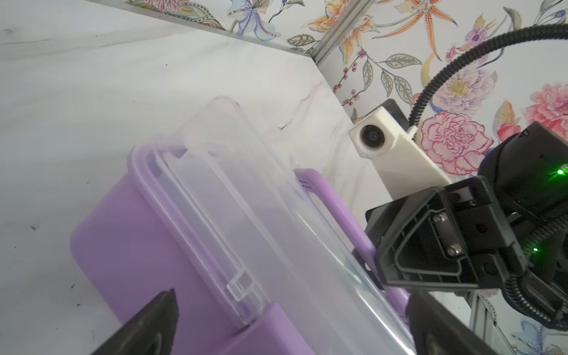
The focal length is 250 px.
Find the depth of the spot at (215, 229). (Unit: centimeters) About 13.2 centimeters from the camera.
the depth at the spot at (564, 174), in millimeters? Approximately 179 millimeters.
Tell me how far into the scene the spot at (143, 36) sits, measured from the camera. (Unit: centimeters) Depth: 36.3 centimeters.
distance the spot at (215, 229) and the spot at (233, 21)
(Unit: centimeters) Approximately 52.7 centimeters.
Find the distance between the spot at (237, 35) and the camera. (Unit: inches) That's 22.1 inches.
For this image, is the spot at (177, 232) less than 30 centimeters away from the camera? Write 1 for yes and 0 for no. 1
